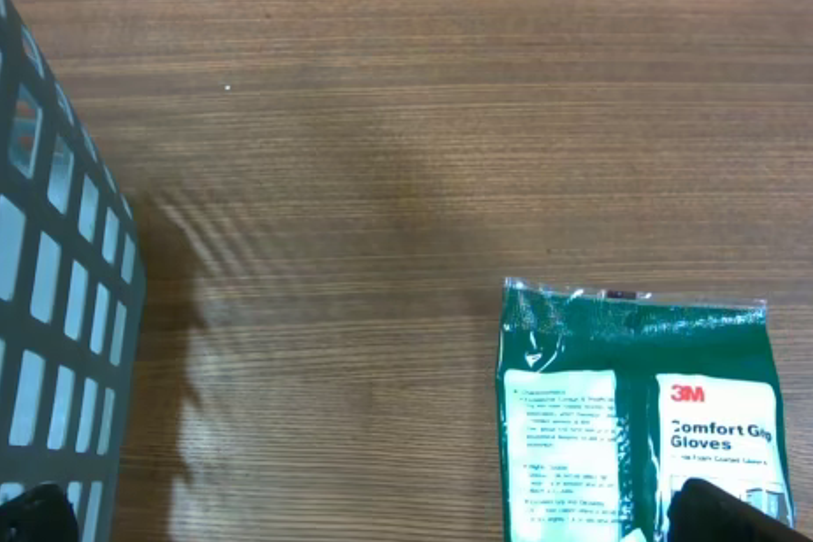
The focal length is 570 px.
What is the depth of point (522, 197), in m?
0.31
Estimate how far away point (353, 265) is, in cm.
30.2
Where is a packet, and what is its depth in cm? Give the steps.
Pixel: (640, 399)
Edges: (502, 453), (784, 449)
Span in pixels = sqrt((784 - 502)^2 + (453 - 449)^2) = 282 px
Physical span: about 13.2 cm
Depth = focal length * physical span / span in pixels = 570 * 13.2 / 282 = 26.7 cm
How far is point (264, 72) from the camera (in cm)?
33.8
